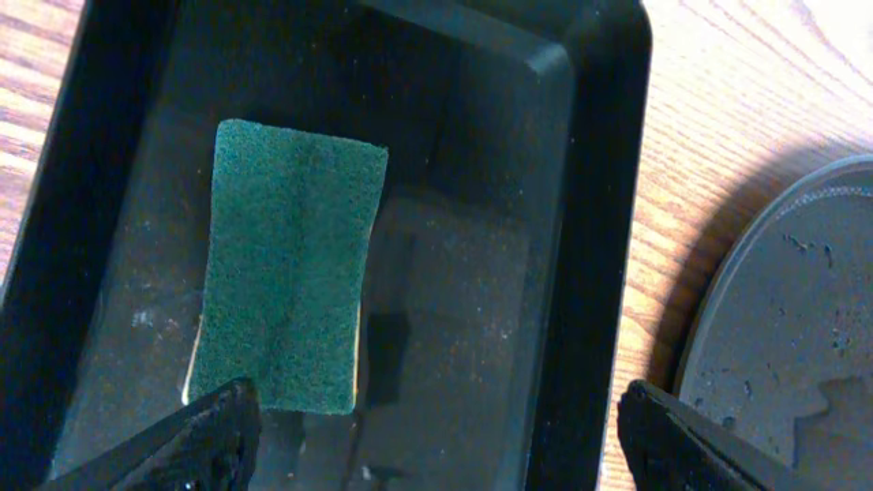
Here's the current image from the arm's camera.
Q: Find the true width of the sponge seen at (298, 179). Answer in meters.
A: 0.047 m
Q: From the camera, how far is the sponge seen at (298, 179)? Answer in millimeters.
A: 144 mm
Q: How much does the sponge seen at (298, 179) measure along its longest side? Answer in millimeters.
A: 89 mm
